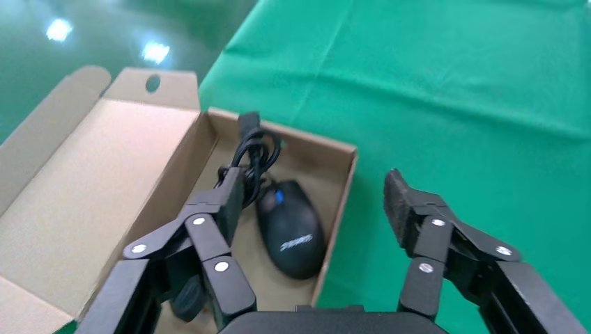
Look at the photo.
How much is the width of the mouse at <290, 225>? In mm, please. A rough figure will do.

62 mm or so.

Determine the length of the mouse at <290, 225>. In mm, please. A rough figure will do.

Around 106 mm, longest side.

